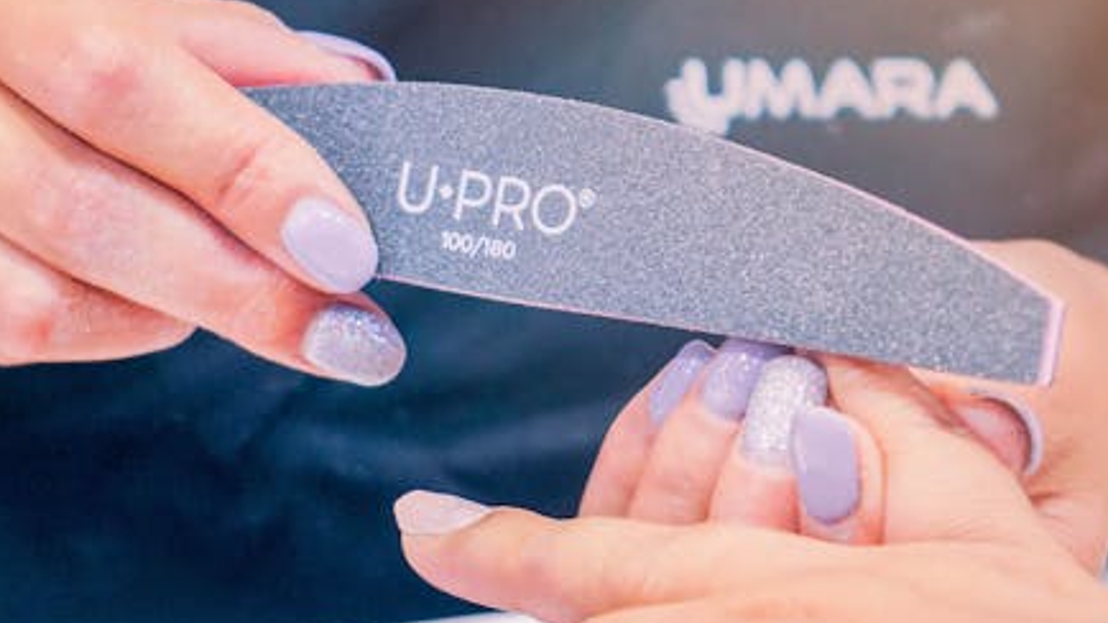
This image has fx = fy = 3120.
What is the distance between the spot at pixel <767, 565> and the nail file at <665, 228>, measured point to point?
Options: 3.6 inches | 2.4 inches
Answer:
2.4 inches
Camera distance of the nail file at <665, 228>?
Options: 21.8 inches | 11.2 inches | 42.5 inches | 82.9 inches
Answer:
21.8 inches
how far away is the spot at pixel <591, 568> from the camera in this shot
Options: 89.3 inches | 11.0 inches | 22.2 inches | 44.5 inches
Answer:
22.2 inches
